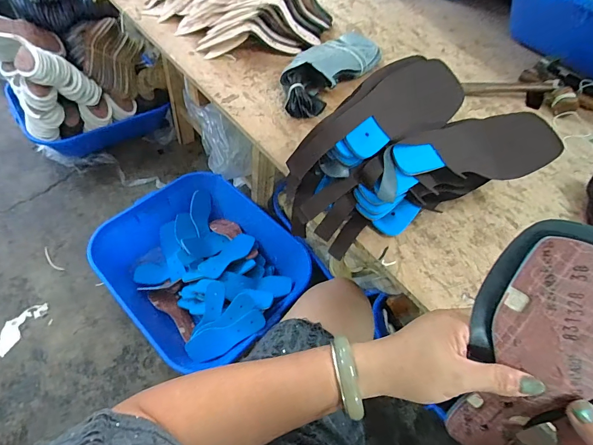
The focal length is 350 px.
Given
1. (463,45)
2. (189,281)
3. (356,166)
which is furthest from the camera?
(189,281)

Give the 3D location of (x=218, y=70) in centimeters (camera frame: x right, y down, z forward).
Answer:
(-16.5, -31.7, 72.9)

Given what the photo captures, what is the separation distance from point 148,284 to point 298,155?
2.736 ft

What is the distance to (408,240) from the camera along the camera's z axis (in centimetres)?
52.9

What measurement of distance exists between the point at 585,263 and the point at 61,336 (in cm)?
125.1

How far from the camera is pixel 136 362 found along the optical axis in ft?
3.365

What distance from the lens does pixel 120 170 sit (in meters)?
1.420

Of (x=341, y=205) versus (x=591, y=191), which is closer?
(x=341, y=205)

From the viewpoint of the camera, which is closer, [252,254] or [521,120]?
[521,120]

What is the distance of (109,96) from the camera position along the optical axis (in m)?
1.348

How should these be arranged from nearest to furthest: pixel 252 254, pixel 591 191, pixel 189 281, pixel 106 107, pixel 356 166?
pixel 356 166
pixel 591 191
pixel 189 281
pixel 252 254
pixel 106 107

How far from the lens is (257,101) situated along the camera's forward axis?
0.683m

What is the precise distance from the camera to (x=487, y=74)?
82.5cm

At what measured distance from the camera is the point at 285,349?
0.544 metres

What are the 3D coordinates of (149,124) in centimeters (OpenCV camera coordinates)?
(-64.0, -42.7, 150.7)

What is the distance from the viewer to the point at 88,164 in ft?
4.670

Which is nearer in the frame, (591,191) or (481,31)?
(591,191)

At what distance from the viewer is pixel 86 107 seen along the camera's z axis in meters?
1.314

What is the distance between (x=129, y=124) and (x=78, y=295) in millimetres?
722

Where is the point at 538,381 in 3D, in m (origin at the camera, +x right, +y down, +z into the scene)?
(0.183, 0.121, 0.276)

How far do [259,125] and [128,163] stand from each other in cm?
101.6

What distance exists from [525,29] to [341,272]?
780 millimetres

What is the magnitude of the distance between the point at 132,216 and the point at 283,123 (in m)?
0.743
